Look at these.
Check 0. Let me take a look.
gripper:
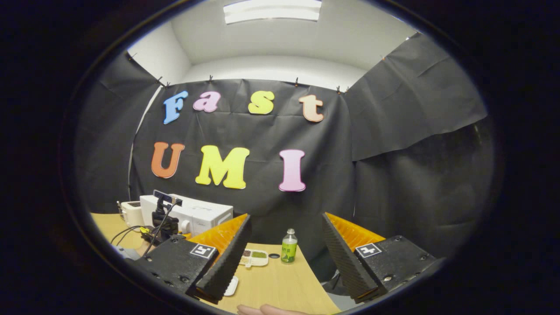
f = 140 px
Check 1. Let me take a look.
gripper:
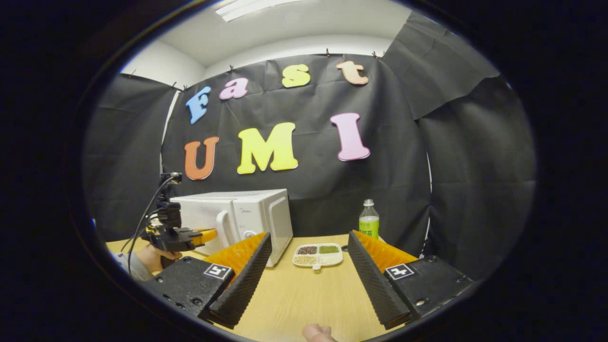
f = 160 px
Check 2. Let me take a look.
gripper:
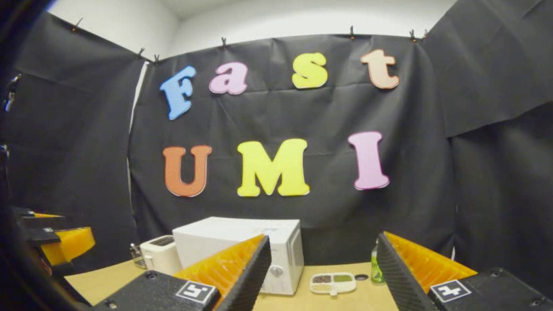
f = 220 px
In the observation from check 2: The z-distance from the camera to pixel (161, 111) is 116.7 centimetres.
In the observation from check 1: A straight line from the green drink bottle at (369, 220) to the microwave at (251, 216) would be 32.8 centimetres long.
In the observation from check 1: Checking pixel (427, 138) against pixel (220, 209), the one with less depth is pixel (220, 209).
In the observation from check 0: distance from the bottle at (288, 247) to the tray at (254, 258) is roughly 18.8 centimetres
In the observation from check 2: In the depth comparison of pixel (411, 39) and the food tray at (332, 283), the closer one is the food tray at (332, 283).
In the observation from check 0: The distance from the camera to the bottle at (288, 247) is 47.2 centimetres.
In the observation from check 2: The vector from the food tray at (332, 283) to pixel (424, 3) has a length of 263.7 centimetres.
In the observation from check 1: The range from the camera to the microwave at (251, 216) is 37.5 centimetres.
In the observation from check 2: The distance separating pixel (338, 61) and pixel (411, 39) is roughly 54.7 centimetres.
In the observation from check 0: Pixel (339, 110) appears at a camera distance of 100.2 centimetres.
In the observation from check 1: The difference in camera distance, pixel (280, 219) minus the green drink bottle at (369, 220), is 13.2 centimetres.
